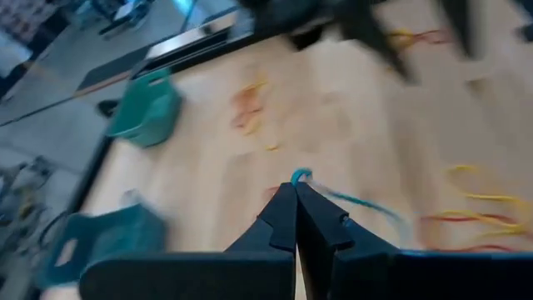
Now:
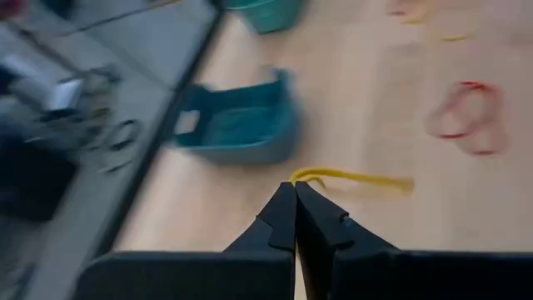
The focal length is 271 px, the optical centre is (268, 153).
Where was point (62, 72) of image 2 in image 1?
out of view
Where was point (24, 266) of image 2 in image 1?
out of view
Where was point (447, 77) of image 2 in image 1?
[267, 183]
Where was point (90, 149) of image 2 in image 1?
[20, 254]
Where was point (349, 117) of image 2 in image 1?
[201, 226]
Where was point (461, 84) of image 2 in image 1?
[276, 189]
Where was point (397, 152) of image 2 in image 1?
hidden
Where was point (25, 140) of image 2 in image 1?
out of view
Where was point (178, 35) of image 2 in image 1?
hidden
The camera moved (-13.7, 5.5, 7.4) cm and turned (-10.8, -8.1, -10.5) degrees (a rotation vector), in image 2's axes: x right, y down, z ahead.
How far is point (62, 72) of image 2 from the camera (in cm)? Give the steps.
In image 1: out of view, so can't triangulate
Estimated depth ~ 275.8 cm
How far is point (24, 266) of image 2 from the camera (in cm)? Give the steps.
In image 1: out of view, so can't triangulate
Estimated depth ~ 185.2 cm
